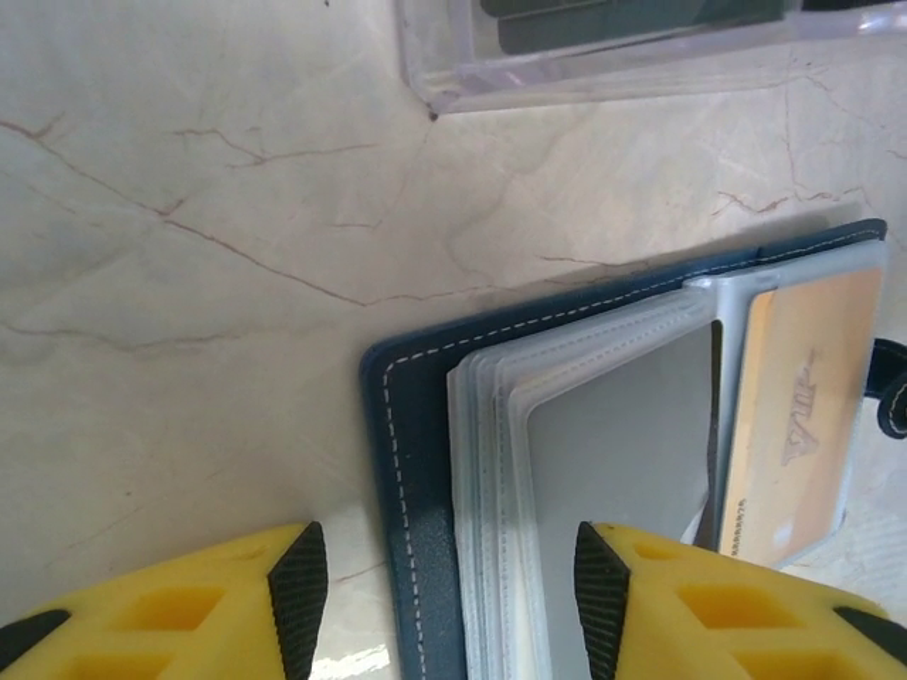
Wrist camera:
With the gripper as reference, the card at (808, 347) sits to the right.
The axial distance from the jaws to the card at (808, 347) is 2.3 in.
